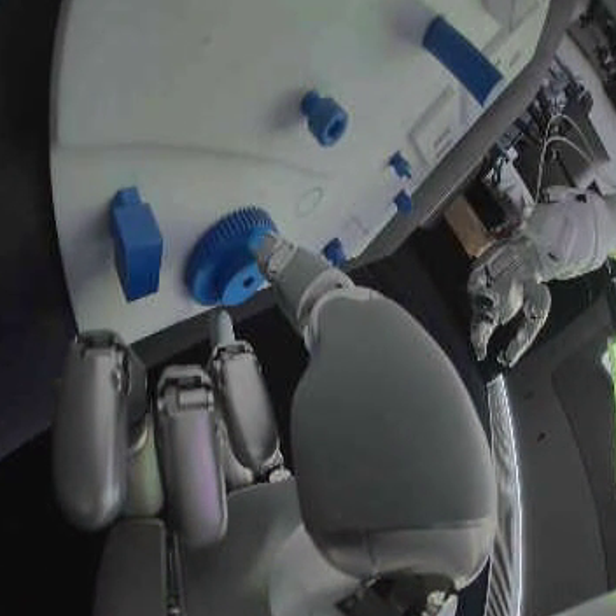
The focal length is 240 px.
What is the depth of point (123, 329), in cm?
12.1
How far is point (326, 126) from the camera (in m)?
0.066
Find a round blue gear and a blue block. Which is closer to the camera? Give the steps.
Round blue gear: at (221, 268), depth: about 12.2 cm
Blue block: at (137, 238), depth: about 5.9 cm
Depths: 5.9 < 12.2
Answer: blue block
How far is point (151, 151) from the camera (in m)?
0.061
